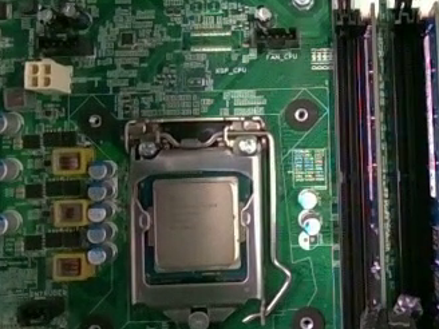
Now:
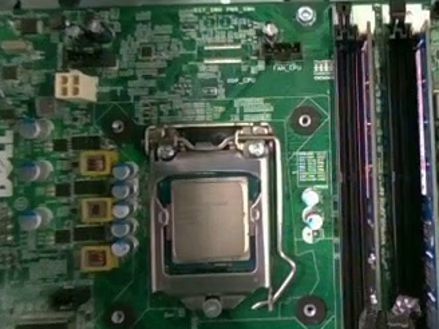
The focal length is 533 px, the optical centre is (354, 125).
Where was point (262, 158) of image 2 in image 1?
[254, 156]
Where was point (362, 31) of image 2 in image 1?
[364, 15]
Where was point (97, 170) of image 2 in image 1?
[71, 169]
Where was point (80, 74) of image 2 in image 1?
[53, 62]
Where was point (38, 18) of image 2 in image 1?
[6, 1]
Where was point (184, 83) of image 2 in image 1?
[168, 73]
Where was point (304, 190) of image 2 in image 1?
[300, 191]
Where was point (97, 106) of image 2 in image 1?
[71, 98]
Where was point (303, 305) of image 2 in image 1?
[299, 318]
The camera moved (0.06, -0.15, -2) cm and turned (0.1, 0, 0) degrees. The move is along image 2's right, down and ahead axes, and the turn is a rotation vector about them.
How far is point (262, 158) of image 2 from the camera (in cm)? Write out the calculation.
In image 1: (254, 156)
Lens distortion: small
Without the rotation = (254, 156) rotated by (-0.1, 0, 0) degrees = (254, 157)
Shift in x = 254 - 262 = -8 px, too small to triangulate
Depth: about 21.1 cm
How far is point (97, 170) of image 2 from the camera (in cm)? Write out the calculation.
In image 1: (71, 169)
Lens distortion: small
Without the rotation = (71, 169) rotated by (-0.1, 0, 0) degrees = (71, 170)
Shift in x = 71 - 97 = -26 px
Pixels from centre = 71 - 354 = -283 px
Depth = (focal length * move right - pixels from centre * move ahead) / shift = (533 * 0.06 - (-283) * (-2)) / (-26) = (31.98 - 566) / (-26) = -534.02 / (-26) = 20.5 cm
